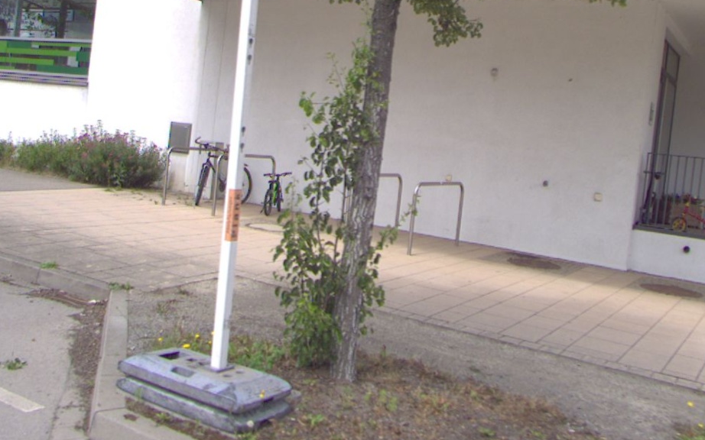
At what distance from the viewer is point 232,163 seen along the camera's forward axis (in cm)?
1312

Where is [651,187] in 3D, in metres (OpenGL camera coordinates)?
(4.77, 0.51, -12.02)

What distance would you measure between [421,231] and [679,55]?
216 inches

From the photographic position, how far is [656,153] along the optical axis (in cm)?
1201

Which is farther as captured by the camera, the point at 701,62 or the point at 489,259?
the point at 701,62

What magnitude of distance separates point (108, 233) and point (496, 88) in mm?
5874

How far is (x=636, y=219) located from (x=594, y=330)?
410 centimetres

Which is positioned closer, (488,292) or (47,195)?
(488,292)

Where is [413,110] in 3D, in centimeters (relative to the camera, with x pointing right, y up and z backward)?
(97, 168, -1191)

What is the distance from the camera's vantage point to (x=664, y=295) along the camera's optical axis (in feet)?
28.6

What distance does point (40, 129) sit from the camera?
16764mm

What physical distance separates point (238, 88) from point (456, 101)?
4373 mm

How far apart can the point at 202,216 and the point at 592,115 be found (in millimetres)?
5818

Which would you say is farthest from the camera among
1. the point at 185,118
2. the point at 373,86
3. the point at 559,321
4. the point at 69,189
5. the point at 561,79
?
the point at 185,118

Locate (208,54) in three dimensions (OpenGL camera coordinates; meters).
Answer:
(-2.74, 3.03, -14.15)

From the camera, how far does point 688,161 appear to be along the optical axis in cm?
1300

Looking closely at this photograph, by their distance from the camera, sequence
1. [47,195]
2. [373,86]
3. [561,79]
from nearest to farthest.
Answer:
[373,86] → [561,79] → [47,195]

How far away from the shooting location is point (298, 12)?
1290 cm

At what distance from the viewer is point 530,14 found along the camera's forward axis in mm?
10859

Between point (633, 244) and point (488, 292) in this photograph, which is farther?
point (633, 244)

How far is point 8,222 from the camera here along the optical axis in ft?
29.5

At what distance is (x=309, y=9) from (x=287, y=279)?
22.3 feet

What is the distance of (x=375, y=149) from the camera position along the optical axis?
435 cm
